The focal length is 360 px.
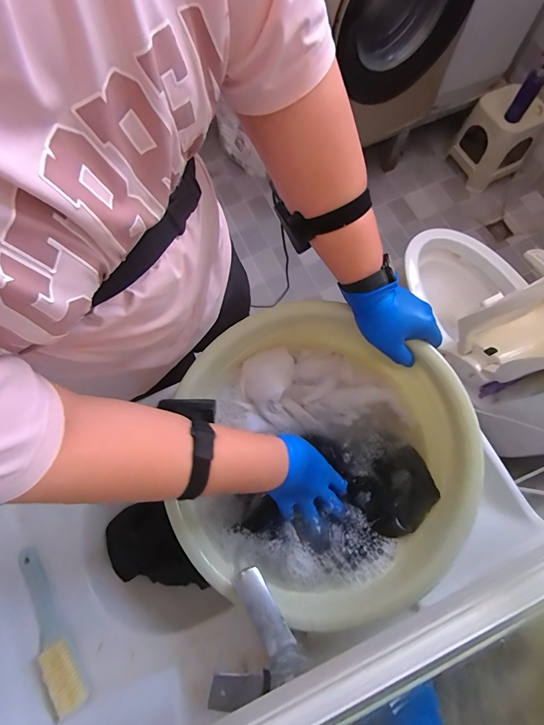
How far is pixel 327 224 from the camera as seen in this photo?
410 mm

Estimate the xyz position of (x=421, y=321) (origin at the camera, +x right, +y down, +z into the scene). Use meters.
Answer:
(0.191, -0.052, 0.459)

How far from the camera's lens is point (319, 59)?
12.37 inches

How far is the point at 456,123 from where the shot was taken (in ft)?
5.599

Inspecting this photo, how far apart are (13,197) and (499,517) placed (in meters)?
0.767

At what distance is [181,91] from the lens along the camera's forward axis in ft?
0.883

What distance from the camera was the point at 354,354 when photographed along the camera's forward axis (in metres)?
0.597

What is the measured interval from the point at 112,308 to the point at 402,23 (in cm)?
133.4

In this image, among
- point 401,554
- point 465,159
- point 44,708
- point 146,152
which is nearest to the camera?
point 146,152

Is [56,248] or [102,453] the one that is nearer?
[56,248]

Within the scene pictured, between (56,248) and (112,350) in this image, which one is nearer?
(56,248)

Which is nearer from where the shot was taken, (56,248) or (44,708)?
(56,248)

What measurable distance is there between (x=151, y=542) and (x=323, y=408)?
1.310 ft

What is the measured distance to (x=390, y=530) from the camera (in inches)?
20.13

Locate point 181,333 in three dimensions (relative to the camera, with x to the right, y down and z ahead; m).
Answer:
(-0.144, -0.047, 0.570)

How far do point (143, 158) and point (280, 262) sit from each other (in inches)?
59.93

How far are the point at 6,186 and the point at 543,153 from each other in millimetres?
2199

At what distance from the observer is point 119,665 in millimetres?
549

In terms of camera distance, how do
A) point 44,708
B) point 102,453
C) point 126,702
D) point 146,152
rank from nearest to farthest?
point 146,152
point 102,453
point 44,708
point 126,702

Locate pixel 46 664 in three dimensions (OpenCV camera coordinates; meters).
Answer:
(-0.341, 0.457, 0.545)

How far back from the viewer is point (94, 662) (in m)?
0.550

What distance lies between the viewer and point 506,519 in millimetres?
611
